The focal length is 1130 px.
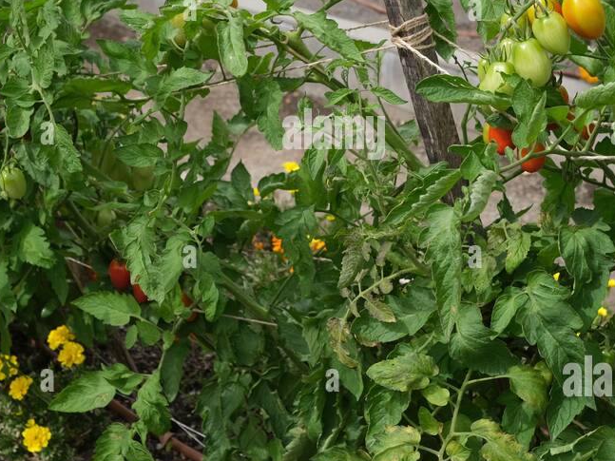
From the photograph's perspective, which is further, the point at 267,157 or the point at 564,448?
the point at 267,157

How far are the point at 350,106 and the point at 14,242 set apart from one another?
790mm

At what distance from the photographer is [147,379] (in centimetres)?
206

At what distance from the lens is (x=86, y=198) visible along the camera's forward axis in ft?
7.15

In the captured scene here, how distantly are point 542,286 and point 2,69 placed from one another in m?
0.95

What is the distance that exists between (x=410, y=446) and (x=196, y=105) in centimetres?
345

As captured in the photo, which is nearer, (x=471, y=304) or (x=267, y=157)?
(x=471, y=304)

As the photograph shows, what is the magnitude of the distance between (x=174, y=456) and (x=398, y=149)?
105 cm

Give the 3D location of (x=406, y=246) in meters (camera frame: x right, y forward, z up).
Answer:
(0.17, 1.92, -0.03)

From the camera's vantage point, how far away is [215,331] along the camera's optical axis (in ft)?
7.09

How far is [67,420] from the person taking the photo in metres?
2.70

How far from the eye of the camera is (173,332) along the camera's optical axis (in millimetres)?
2089

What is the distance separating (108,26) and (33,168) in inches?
158

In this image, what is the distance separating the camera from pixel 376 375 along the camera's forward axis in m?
1.80

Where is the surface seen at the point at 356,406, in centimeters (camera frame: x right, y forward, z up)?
(9, 201, -31)

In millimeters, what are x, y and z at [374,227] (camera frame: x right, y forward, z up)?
(113, 1889, 5)

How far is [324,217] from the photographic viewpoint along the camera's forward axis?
2263 mm

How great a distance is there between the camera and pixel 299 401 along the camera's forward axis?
6.63 ft

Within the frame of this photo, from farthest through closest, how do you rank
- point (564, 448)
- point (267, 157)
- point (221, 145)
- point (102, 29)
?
point (102, 29), point (267, 157), point (221, 145), point (564, 448)

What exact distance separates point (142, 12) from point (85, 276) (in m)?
0.93

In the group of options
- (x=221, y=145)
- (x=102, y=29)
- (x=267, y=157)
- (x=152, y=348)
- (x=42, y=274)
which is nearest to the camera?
(x=221, y=145)

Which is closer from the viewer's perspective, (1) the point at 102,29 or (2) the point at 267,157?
(2) the point at 267,157

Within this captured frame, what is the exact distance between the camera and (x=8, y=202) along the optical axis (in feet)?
7.26
